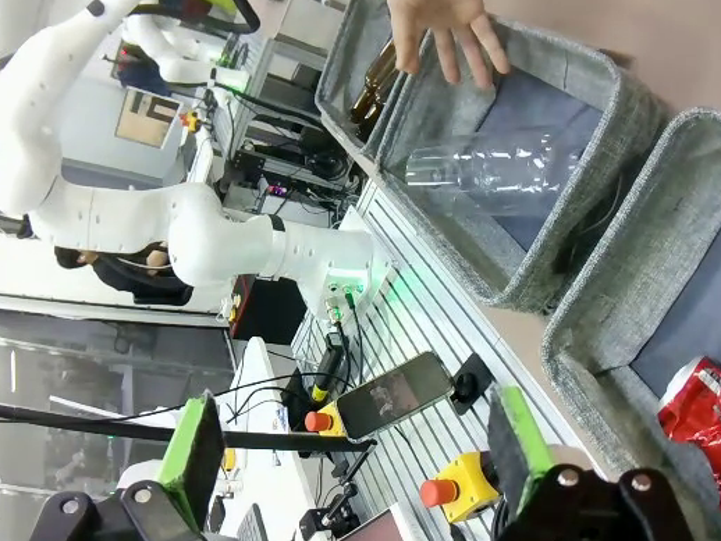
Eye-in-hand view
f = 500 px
### Which sits closer to the camera, the point at <359, 328> or the point at <66, 473>, in this frame?
The point at <359, 328>.

### Which sits closer to the camera, the point at <418, 320> or the point at <117, 160>, in this frame?
The point at <418, 320>.

### Which sits closer to the camera, the point at <269, 232> or the point at <409, 454>, in this frame?
The point at <409, 454>.

### What's the distance between the point at <117, 160> and the point at <359, 328> in centimetres?
Approximately 518.9 cm.

### Need depth of the point at <589, 105> from the camera. Measure in centimetres.
Approximately 43.8 cm.

### Please compute the straight-line distance between the point at <409, 454> and the point at <418, 320>. Measure in centimetres.
Approximately 22.8 cm.

### Taking depth into account, what's the distance between the point at <589, 105> and the point at <269, 232> in centimetres?
Approximately 64.7 cm.

